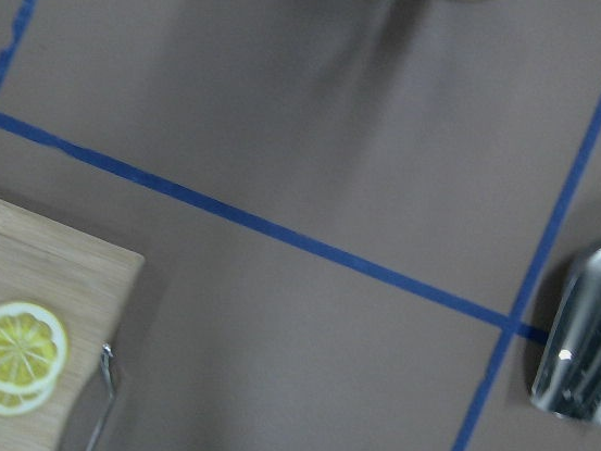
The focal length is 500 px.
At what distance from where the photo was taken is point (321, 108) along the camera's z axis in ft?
1.152

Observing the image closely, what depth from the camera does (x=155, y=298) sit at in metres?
0.347

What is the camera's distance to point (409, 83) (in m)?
0.355

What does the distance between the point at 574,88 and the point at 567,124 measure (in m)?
0.026

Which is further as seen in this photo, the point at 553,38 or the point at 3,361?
the point at 553,38

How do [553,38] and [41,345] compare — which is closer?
[41,345]

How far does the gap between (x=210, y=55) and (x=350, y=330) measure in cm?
21.5

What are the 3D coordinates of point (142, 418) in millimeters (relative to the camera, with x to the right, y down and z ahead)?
(-109, 134, 349)

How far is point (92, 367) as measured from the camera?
32.9 cm

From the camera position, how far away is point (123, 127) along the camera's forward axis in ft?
1.124

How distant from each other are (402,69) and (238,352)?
9.07 inches

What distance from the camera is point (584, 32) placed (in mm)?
362

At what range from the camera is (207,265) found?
34.9cm

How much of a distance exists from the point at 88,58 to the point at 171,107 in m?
0.064

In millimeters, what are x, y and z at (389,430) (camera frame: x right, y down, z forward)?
(64, 147, 361)

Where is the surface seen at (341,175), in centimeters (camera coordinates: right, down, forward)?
(2.9, -3.5, 35.3)

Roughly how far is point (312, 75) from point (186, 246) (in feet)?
0.484

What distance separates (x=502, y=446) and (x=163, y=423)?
24.4cm

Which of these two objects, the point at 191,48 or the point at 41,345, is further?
the point at 191,48

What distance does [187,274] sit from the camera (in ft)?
1.142

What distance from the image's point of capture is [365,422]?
1.180 ft
